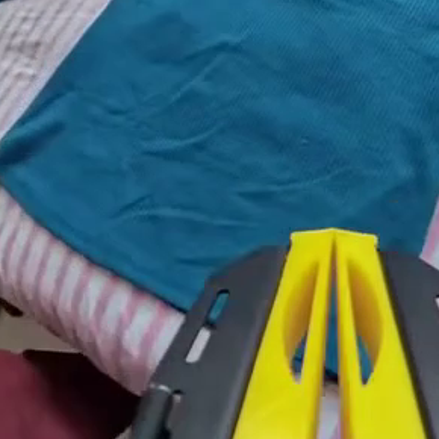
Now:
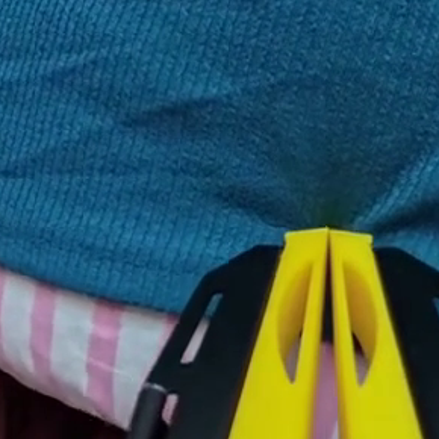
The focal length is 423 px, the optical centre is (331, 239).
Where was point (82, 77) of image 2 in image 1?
[257, 229]
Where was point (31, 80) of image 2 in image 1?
[230, 223]
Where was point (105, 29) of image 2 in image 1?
[270, 212]
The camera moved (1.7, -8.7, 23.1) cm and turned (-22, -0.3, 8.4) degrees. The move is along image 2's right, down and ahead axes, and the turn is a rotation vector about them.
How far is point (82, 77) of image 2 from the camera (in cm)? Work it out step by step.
Same point in image 1: (257, 229)
Lens distortion: too large to triangulate
Estimated depth ≈ 14.3 cm
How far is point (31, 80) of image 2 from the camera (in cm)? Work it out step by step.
Same point in image 1: (230, 223)
Lens distortion: too large to triangulate
Estimated depth ≈ 14.4 cm
